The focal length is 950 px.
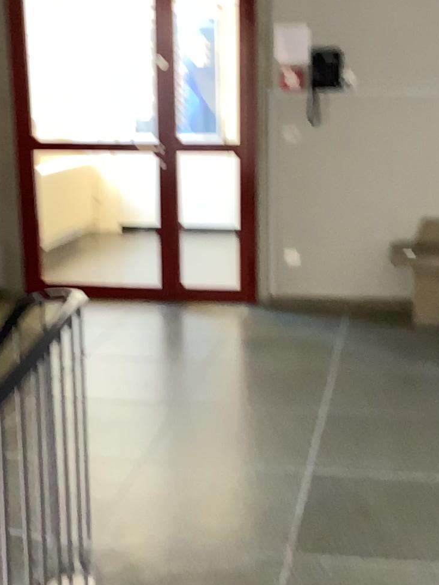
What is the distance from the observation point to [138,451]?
156 inches

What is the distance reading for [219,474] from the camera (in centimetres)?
371

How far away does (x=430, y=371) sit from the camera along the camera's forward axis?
478cm

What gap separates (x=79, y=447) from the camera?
285 centimetres

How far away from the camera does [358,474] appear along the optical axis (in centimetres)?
369

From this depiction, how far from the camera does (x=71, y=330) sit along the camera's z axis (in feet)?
9.53

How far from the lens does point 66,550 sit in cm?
272
